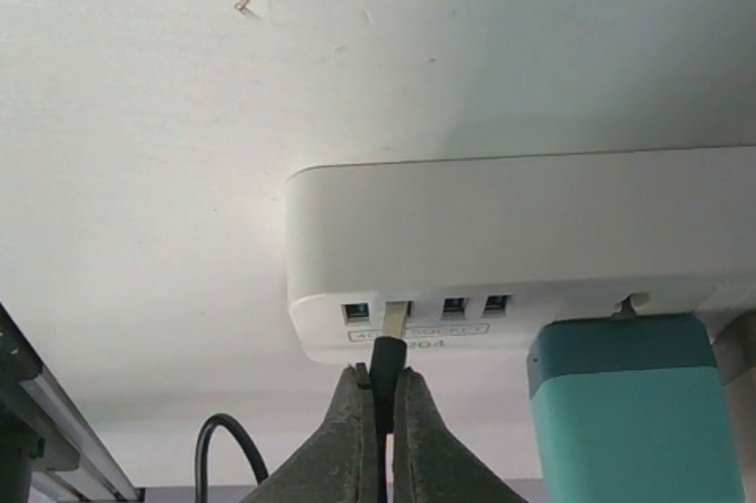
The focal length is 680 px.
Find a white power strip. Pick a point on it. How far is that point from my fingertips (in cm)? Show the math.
Where the fingertips would meet: at (386, 377), depth ≈ 14.9 cm
White power strip: at (515, 243), depth ≈ 13.9 cm
Forward = object depth - fingertip depth = 13.9 - 14.9 = -1.0 cm
Right of the fingertips ≈ 2.6 cm
Down from the fingertips ≈ -2.8 cm
Distance = √(forward² + right² + down²) = √((-1.0)² + 2.6² + (-2.8)²) = 3.9 cm
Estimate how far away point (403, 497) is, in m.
0.080
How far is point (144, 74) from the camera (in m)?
0.122
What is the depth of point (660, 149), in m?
0.150
